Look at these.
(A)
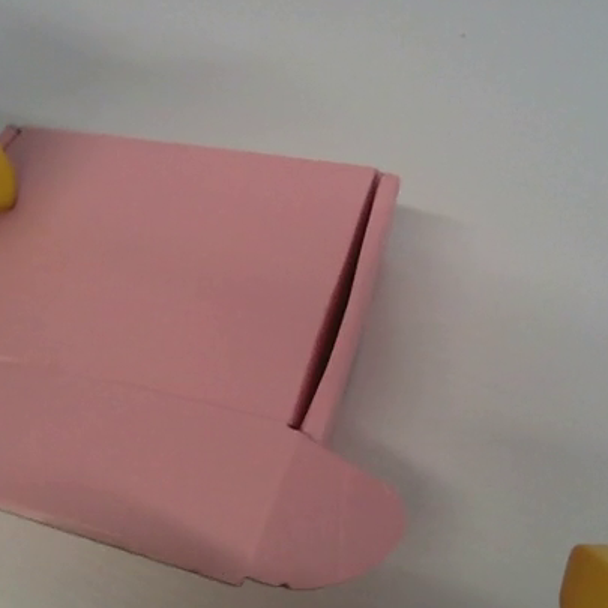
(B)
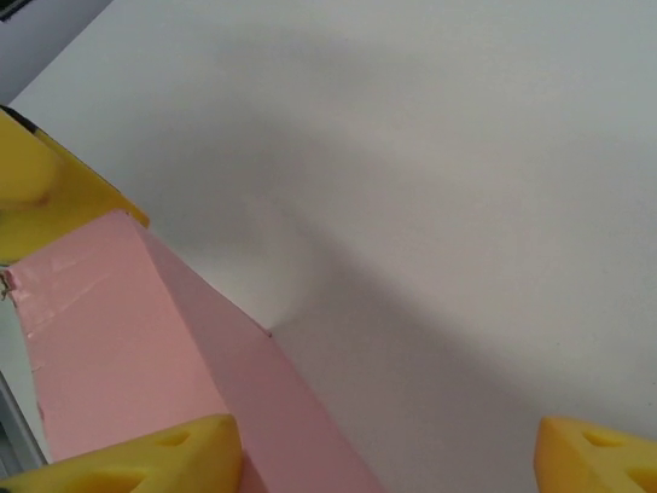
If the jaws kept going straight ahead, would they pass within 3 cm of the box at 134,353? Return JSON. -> {"result": false}
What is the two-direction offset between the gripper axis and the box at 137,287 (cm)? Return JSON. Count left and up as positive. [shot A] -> {"left_cm": 4.3, "up_cm": 1.0}
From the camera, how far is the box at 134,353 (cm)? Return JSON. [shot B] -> {"result_cm": 12.2}
